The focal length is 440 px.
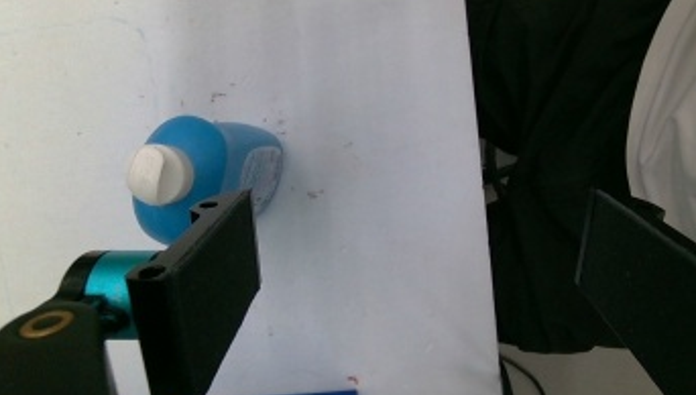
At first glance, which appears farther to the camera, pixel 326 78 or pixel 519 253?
pixel 519 253

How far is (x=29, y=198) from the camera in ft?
1.494

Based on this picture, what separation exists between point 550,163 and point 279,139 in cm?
26.8

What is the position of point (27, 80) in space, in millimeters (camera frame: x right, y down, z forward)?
(-306, -112, 447)

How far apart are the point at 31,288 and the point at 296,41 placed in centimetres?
35.9

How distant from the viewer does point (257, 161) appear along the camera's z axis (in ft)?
1.104

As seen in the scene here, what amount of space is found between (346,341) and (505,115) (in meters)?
0.295

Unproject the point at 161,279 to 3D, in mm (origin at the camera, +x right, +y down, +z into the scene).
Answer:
(-28, 13, 70)

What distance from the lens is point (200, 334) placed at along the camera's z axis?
0.079 meters

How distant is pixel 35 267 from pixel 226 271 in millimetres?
470

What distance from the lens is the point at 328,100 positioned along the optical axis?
42.3cm

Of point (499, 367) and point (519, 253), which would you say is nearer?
point (499, 367)

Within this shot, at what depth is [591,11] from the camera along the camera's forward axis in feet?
1.347

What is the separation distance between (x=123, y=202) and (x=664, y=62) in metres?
0.522

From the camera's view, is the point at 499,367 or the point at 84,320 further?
the point at 499,367

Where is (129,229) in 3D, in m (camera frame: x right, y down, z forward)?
(-0.213, 0.031, 0.448)

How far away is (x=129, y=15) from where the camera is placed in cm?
43.3

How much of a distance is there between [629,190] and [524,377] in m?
0.833

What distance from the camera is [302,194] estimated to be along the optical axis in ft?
1.415

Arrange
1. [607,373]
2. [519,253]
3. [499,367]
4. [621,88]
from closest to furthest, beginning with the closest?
[621,88] → [499,367] → [519,253] → [607,373]

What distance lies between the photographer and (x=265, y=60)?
42.5cm

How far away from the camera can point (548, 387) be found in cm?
106.9

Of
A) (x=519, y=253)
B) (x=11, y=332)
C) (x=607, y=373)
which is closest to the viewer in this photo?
(x=11, y=332)
